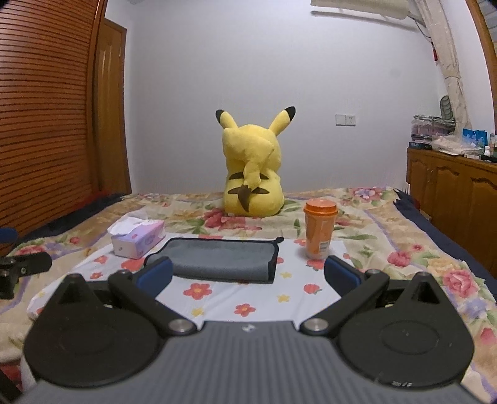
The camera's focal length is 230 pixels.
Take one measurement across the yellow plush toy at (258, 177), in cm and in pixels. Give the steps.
Physical size ≈ 35.3 cm
Edge pixels: (256, 125), (260, 216)
Apparent size = √((260 − 256)² + (216 − 125)²) = 91 px
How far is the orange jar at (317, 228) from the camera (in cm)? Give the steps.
Physical size ≈ 6.4 cm
Edge pixels: (305, 228), (333, 228)
Apparent size = 333 − 305 = 28 px
Depth = focal length × physical size / apparent size = 230 × 6.4 / 28 = 52.6 cm
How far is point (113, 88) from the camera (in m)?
1.62
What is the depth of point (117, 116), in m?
1.75
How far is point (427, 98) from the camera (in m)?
1.41
